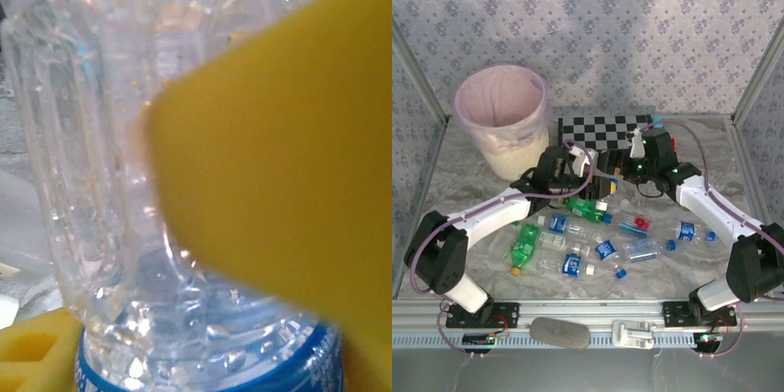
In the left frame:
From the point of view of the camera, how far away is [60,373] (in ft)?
0.194

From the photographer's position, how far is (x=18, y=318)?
9.01 inches

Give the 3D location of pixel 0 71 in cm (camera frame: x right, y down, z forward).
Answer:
(-17.7, -11.3, 29.7)

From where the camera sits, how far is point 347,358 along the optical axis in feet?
0.221

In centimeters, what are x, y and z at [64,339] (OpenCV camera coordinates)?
(-2.8, 3.1, 7.0)

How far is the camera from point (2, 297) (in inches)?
7.72

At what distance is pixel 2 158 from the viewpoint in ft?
0.875

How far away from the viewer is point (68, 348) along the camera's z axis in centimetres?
6.6

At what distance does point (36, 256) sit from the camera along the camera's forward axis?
0.214 metres

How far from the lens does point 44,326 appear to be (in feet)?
0.245

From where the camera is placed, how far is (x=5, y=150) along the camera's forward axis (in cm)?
27.0

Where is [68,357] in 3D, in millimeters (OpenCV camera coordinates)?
(-25, 32, 63)
